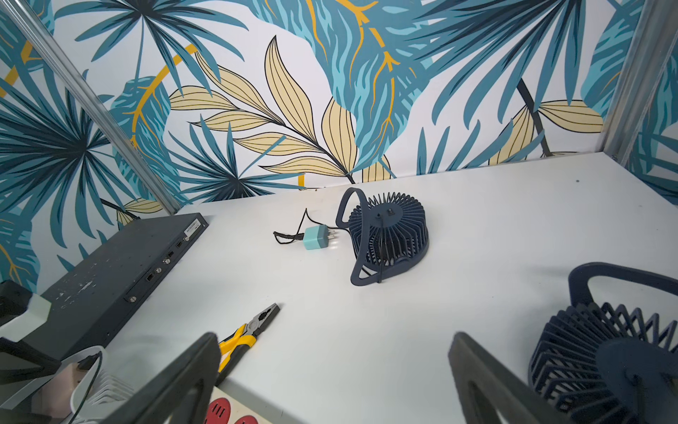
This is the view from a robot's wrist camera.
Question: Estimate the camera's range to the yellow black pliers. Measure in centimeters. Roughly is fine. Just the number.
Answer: 34

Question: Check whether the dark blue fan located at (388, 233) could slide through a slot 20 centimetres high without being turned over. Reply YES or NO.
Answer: YES

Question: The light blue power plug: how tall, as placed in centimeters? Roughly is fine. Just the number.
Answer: 3

